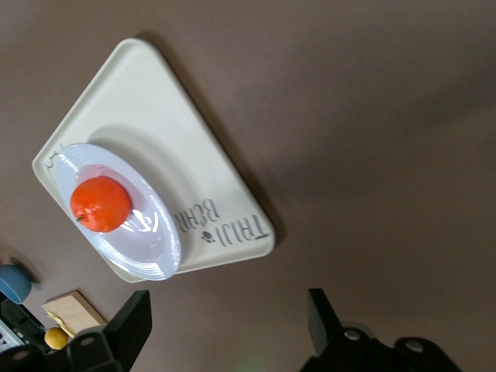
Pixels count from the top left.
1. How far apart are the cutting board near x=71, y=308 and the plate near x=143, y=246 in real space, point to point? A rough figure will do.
Approximately 521 millimetres.
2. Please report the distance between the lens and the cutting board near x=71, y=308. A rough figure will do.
Approximately 813 millimetres.
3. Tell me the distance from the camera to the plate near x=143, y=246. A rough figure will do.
Approximately 477 millimetres.
